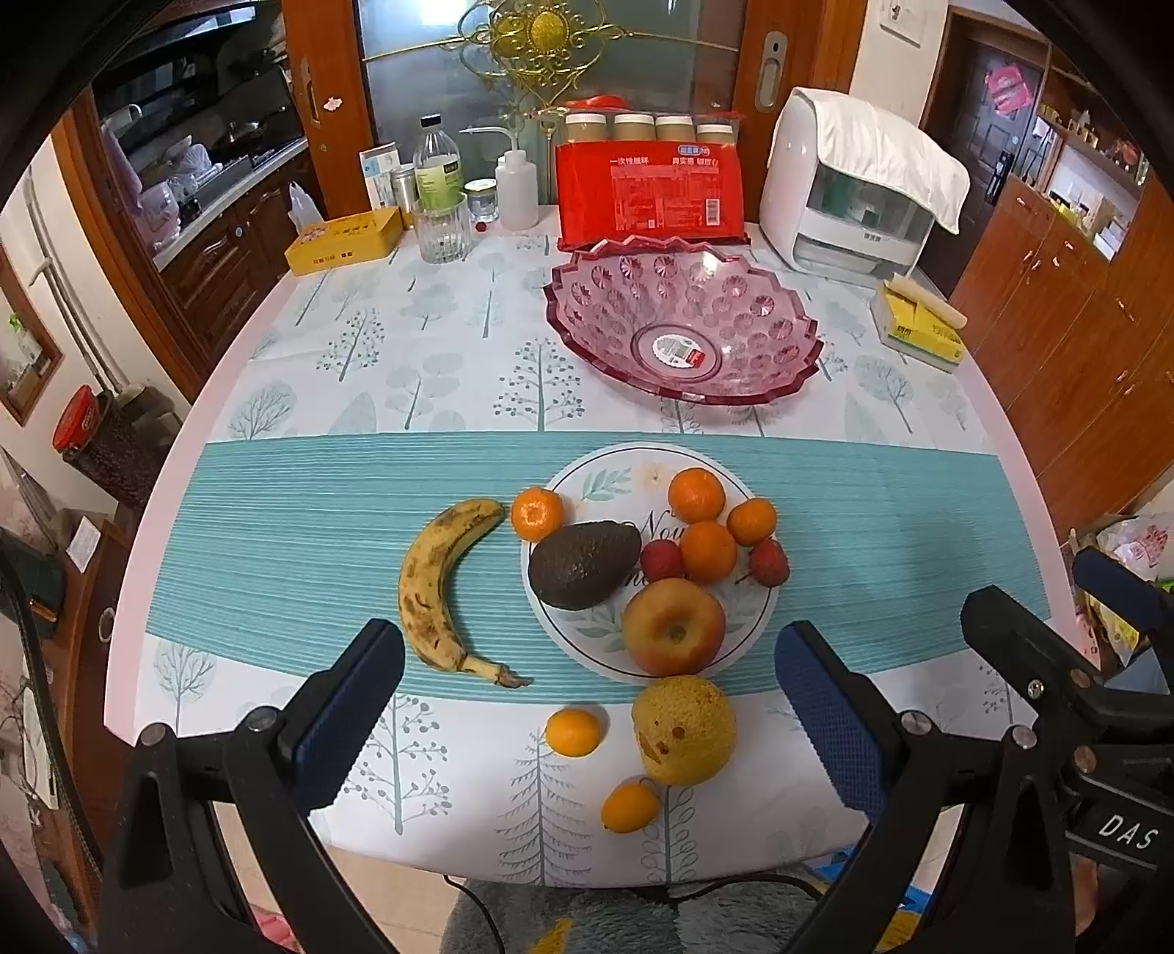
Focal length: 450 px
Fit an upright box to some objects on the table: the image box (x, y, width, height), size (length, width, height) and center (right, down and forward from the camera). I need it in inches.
yellow banana: [398, 498, 134, 190]; [5.3, 3.1, 1.2]; [-3.6, 3.3, 11.9] in

